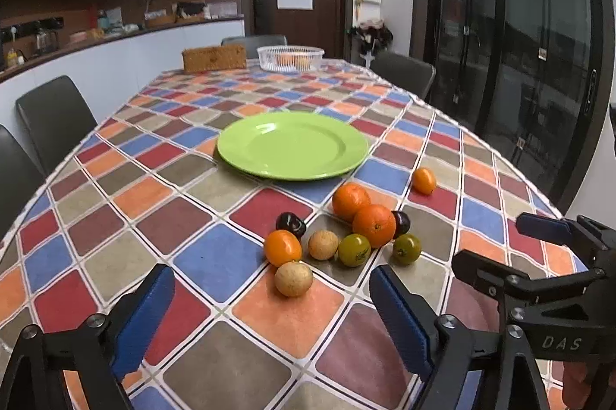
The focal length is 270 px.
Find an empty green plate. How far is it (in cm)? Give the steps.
Location: (292, 150)
Endpoints: (217, 139), (370, 152)
Span in pixels = √((370 - 217)² + (152 - 139)²) = 154 px
Physical span ≈ 22.3 cm
Distance from the camera = focal length · physical span / span in pixels = 270 · 22.3 / 154 = 39.1 cm
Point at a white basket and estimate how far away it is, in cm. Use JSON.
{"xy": [290, 57], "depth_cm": 86.9}
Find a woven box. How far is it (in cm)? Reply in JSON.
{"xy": [215, 58], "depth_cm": 93.4}
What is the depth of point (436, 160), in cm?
37.9
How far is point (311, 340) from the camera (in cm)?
17.0
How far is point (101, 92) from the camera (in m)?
1.253
